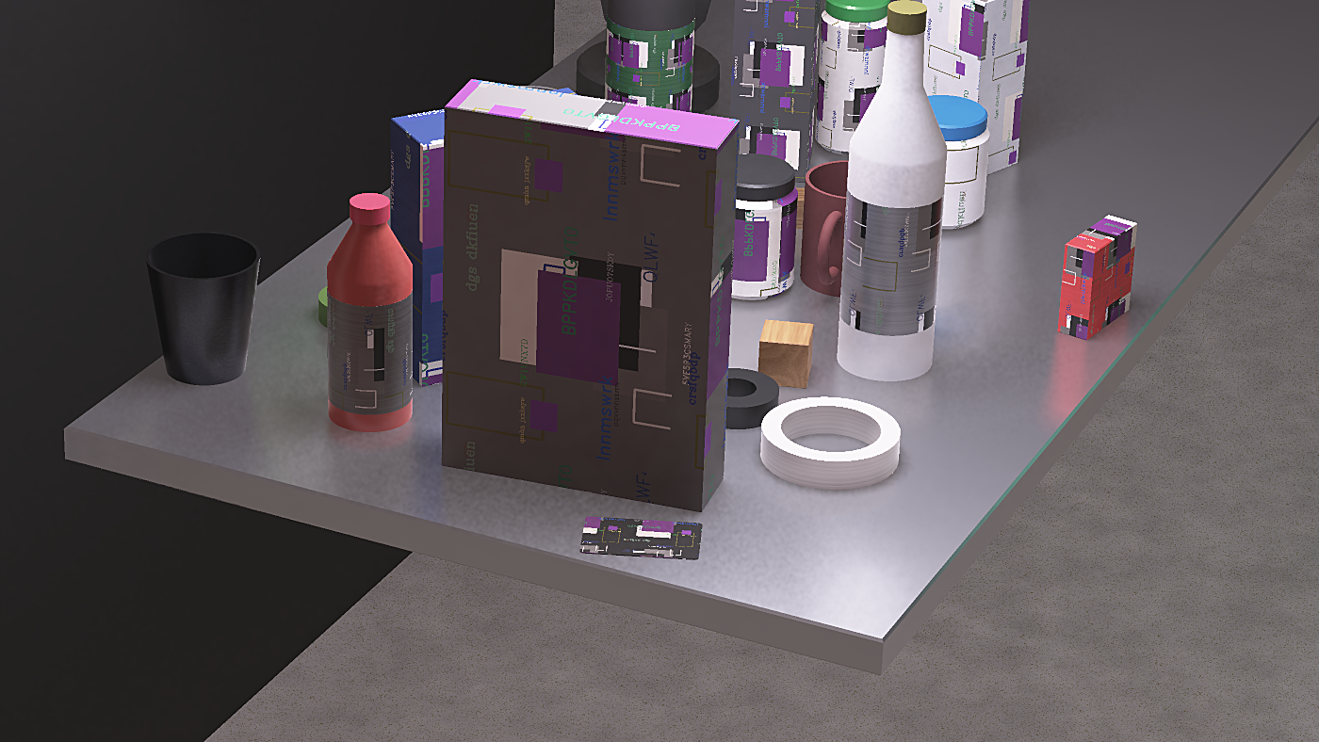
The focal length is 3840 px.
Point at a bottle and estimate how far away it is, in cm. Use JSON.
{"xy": [893, 216], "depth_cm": 296.6}
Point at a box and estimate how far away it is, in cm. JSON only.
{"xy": [1097, 277], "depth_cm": 308.8}
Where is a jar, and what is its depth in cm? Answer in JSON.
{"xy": [764, 227], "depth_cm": 312.0}
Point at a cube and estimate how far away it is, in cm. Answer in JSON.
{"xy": [786, 352], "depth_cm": 300.2}
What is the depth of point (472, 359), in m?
2.83
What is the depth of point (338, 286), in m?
2.88
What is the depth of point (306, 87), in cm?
378.8
